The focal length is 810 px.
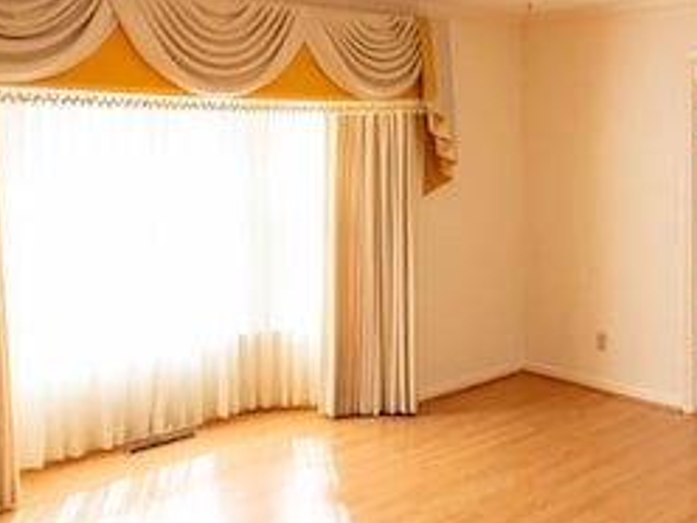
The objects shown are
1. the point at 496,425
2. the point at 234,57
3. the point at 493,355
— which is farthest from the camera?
the point at 493,355

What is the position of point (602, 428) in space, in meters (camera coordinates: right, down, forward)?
(1.45, 0.93, 4.56)

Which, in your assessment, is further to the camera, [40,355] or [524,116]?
[524,116]

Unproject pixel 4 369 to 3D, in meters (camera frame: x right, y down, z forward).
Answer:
(-1.43, 0.43, 3.78)

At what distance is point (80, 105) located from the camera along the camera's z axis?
13.4 ft

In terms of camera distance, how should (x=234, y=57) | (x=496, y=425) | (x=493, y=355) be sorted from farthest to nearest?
(x=493, y=355), (x=496, y=425), (x=234, y=57)

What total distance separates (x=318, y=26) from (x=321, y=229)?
46.3 inches

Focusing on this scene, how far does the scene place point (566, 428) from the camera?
4.59 meters

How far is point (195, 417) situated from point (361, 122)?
1881mm

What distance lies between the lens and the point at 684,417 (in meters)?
4.68

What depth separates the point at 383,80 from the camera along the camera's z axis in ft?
14.9

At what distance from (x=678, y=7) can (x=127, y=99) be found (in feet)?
10.2

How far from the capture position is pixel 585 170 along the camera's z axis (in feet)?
16.9

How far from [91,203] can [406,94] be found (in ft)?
5.92

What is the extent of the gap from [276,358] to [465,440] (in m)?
1.26

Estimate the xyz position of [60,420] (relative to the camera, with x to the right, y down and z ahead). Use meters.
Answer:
(-1.39, 0.75, 4.42)

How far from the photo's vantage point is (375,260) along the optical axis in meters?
4.80

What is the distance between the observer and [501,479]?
3974 mm

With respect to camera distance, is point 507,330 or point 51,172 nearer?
point 51,172

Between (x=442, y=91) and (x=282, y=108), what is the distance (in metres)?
1.02

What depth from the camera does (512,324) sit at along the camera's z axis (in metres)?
5.68

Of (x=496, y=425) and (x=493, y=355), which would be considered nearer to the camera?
(x=496, y=425)

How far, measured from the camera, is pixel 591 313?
17.3 ft
